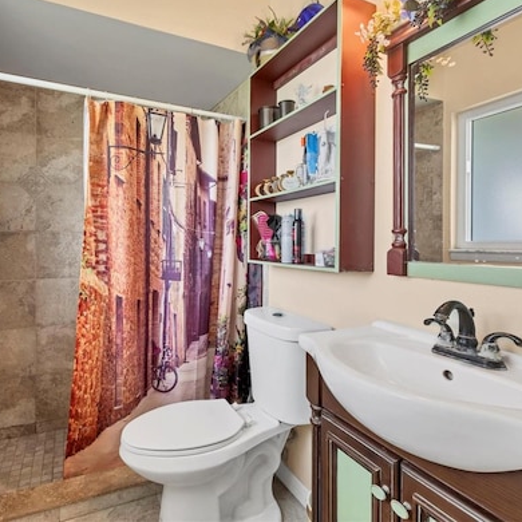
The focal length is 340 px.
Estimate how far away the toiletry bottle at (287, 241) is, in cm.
147.5
